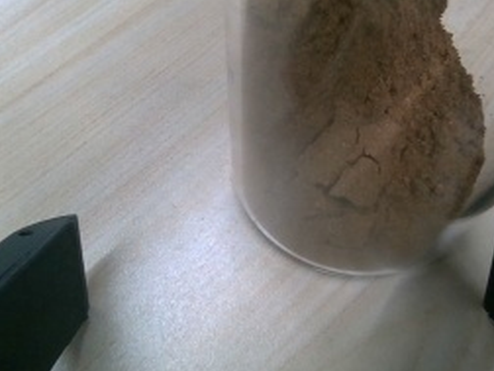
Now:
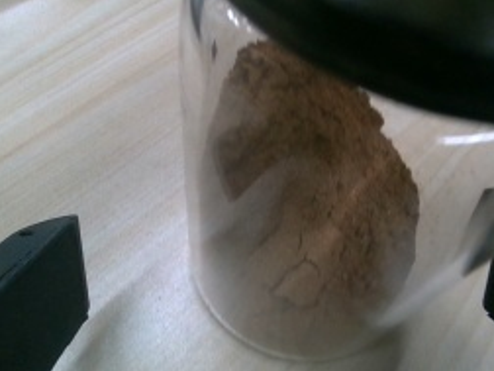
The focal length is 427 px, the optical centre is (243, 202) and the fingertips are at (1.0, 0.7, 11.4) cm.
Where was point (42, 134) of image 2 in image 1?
[71, 61]
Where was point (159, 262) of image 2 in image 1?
[200, 182]
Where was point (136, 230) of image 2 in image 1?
[174, 152]
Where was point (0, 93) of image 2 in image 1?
[27, 23]
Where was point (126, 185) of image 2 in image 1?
[161, 108]
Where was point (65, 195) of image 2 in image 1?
[99, 120]
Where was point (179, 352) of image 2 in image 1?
[225, 271]
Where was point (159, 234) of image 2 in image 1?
[199, 155]
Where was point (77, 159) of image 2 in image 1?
[109, 85]
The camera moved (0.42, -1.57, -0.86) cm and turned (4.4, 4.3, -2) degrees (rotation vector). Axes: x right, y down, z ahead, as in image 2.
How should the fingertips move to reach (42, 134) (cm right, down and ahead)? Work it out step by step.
In image 1: (71, 61)
Lens distortion: small
With the camera's turn undone = (71, 61) rotated by (-4.4, -4.3, 2) degrees = (42, 86)
Disparity in y = 86 - 134 = -48 px
Pixels from centre = 86 - 202 = -116 px
Depth = (focal length * move down - pixels from centre * move ahead) / disparity = (427 * (-1.57) - (-116) * (-0.86)) / (-48) = (-670.39 - 99.76) / (-48) = -770.15 / (-48) = 16.0 cm
Right of the camera = (x - centre x) * depth / focal length = (42 - 243) * 16.0 / 427 = -7.5 cm
Down from the camera = (y - centre y) * depth / focal length = (134 - 202) * 16.0 / 427 = -2.5 cm
Offset = (right, down, depth) - fingertips = (-7.5, -2.5, 16.0) - (1.0, 0.7, 11.4) = (-8.5, -3.2, 4.6) cm
If I closed now, would that point be between the fingertips? no
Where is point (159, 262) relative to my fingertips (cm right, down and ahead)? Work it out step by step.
In image 1: (200, 182)
Lens distortion: small
With the camera's turn undone = (200, 182) rotated by (-4.4, -4.3, 2) degrees = (168, 213)
Disparity in y = 213 - 262 = -49 px
Pixels from centre = 213 - 202 = 11 px
Depth = (focal length * move down - pixels from centre * move ahead) / disparity = (427 * (-1.57) - 11 * (-0.86)) / (-49) = (-670.39 - (-9.46)) / (-49) = -660.93 / (-49) = 13.5 cm
Right of the camera = (x - centre x) * depth / focal length = (159 - 243) * 13.5 / 427 = -2.7 cm
Down from the camera = (y - centre y) * depth / focal length = (262 - 202) * 13.5 / 427 = 1.9 cm
Offset = (right, down, depth) - fingertips = (-2.7, 1.9, 13.5) - (1.0, 0.7, 11.4) = (-3.7, 1.2, 2.1) cm
If I closed now, would that point be between the fingertips? no
